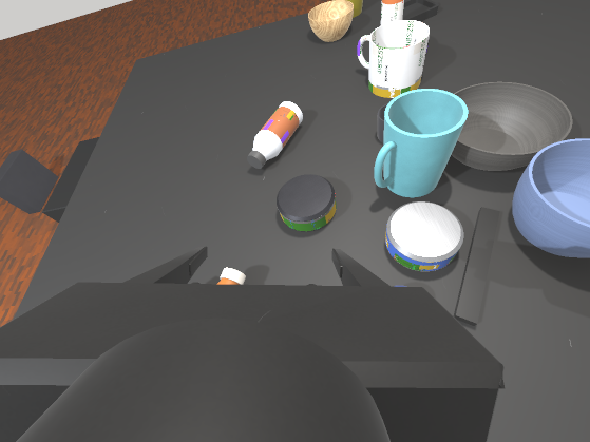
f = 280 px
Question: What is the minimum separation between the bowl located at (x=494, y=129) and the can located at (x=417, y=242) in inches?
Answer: 3.2 inches

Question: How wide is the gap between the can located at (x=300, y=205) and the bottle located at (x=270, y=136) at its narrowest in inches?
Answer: 2.7 inches

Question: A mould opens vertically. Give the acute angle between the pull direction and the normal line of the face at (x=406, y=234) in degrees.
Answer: 0°

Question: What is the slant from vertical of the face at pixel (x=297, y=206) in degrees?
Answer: 90°

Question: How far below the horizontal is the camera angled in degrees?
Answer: 55°

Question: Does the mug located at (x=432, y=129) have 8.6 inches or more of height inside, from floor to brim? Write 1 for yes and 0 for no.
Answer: 0

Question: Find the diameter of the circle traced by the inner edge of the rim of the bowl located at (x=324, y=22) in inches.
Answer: 4.1 inches

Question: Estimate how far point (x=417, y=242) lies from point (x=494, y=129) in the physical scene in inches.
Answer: 10.3 inches

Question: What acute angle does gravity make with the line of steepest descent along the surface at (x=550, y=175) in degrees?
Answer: 15°

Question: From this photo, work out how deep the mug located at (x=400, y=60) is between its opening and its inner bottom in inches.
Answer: 3.3 inches

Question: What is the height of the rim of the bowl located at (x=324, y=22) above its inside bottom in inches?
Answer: 2.0 inches

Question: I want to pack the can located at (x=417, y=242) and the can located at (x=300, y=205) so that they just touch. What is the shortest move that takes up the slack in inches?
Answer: 3.0 inches

